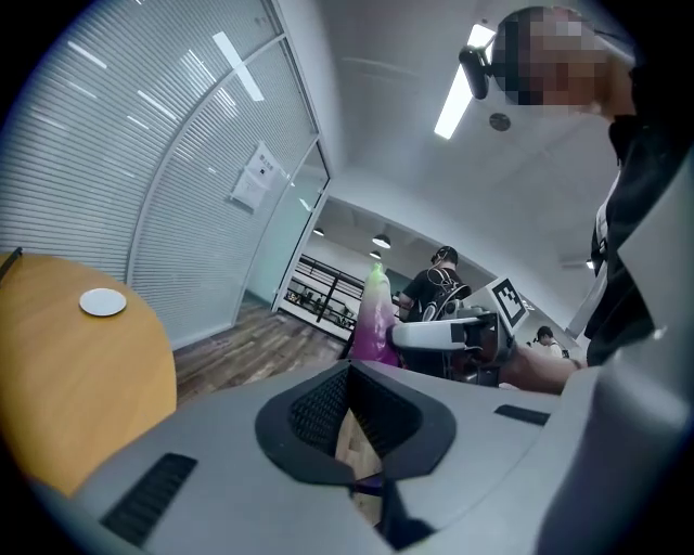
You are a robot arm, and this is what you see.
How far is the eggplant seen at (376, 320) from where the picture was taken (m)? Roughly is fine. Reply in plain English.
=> The distance between the lens and the eggplant seen at (376, 320) is 0.16 meters.
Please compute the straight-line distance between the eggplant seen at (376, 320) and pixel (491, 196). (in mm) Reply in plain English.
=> A straight line from the eggplant seen at (376, 320) to pixel (491, 196) would be 3359 millimeters long.
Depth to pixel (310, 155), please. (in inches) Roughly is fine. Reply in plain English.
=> From the viewpoint of this photo, pixel (310, 155) is 65 inches away.
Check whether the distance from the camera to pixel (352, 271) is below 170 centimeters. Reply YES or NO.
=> NO
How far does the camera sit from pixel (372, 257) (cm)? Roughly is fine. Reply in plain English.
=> Pixel (372, 257) appears at a camera distance of 417 centimeters.
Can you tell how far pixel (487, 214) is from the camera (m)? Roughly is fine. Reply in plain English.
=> The estimated depth of pixel (487, 214) from the camera is 2.34 meters.
